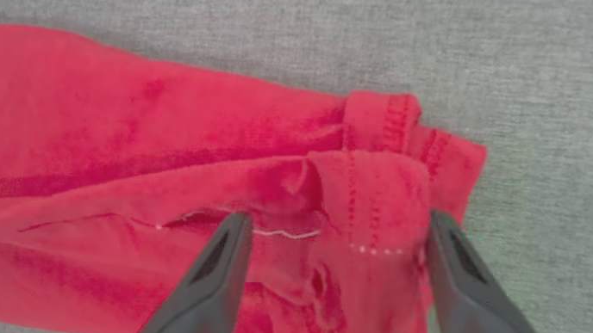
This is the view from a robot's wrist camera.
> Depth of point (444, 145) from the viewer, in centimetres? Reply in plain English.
Point (444, 145) sits 12.4 cm from the camera.
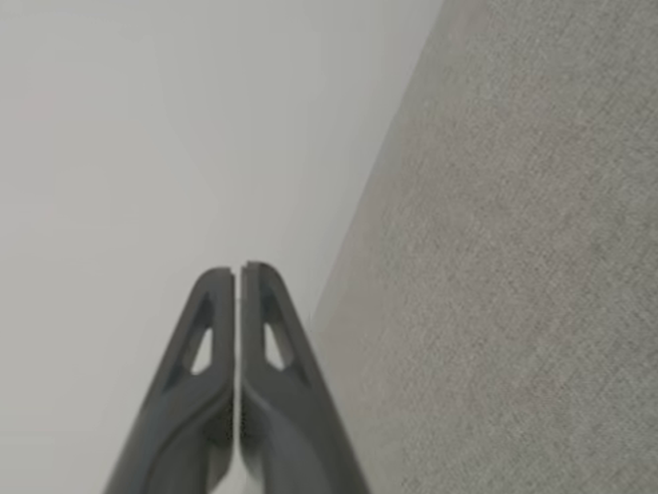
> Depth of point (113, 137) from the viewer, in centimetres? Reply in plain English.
Point (113, 137) sits 59.6 cm from the camera.
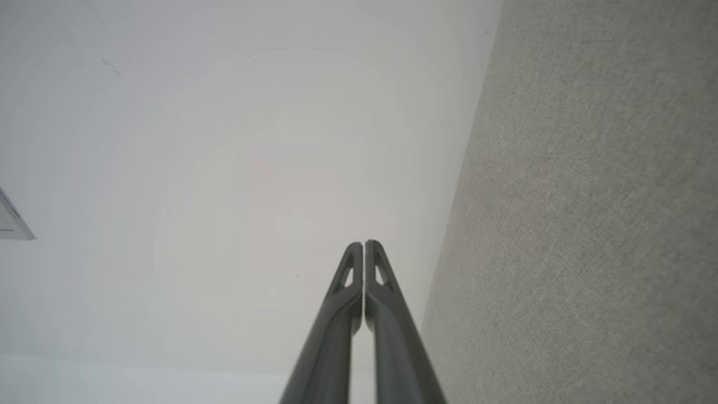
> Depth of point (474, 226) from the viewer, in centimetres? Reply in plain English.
Point (474, 226) sits 33.0 cm from the camera.
